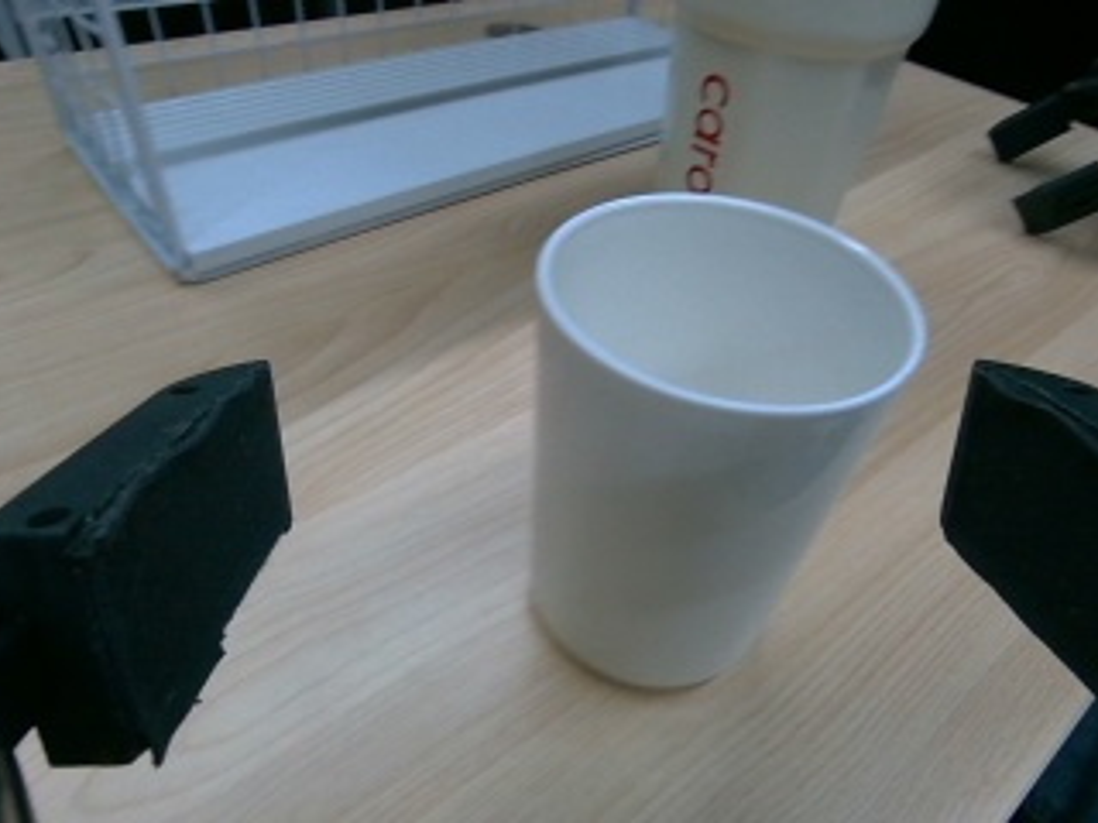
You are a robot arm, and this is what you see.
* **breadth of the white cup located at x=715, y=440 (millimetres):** 63
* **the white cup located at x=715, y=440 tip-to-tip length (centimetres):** 11
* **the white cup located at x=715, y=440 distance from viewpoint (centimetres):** 12
